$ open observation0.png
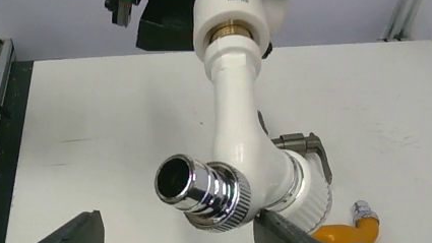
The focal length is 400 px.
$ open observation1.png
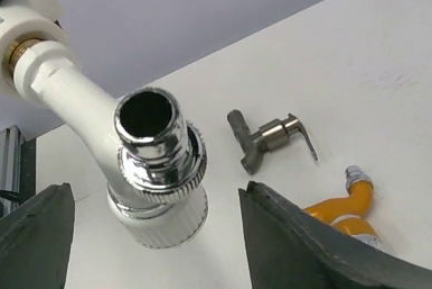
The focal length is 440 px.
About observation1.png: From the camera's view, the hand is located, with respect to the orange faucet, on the left.
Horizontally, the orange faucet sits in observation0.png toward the right.
